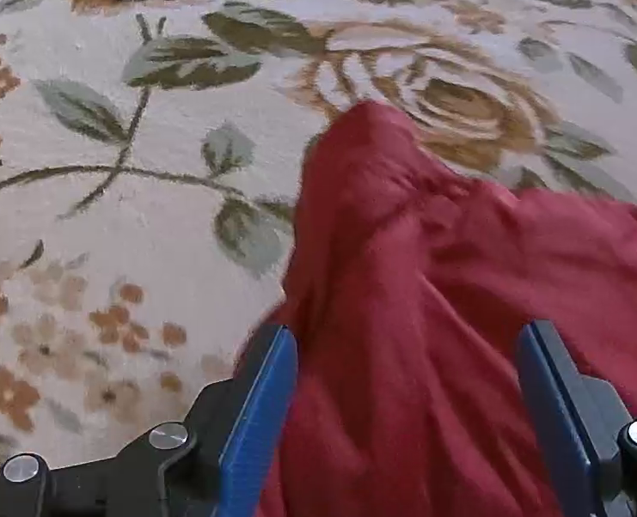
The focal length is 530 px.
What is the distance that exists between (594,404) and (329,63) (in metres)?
0.300

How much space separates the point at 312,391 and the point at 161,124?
0.216 metres

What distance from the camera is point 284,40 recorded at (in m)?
0.342

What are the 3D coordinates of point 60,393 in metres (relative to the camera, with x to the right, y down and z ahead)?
(-0.123, 0.066, 0.229)

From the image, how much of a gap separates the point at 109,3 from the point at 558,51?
34.4 centimetres

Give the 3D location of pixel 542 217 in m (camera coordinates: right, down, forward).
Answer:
(0.076, -0.013, 0.172)

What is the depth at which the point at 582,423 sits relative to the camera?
0.076m

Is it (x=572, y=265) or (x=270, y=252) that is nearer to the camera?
(x=572, y=265)

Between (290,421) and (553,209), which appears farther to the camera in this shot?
(553,209)

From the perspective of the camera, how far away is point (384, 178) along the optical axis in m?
0.165

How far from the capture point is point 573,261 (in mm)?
162

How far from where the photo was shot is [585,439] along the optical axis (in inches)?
2.90

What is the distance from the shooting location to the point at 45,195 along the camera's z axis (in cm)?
27.4

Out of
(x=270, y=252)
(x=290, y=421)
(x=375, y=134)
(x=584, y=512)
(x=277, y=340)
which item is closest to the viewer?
(x=584, y=512)

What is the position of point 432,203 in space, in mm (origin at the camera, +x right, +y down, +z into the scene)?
(36, -17, 165)

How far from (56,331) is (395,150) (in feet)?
0.611

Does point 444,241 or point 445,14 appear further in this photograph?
point 445,14

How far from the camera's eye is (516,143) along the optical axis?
31.7 cm

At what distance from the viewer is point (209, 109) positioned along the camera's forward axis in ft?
1.022

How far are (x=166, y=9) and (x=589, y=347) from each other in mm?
342

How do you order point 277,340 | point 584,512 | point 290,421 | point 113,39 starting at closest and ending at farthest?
1. point 584,512
2. point 277,340
3. point 290,421
4. point 113,39

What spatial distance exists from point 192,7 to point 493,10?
23.4 cm

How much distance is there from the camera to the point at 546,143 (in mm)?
320
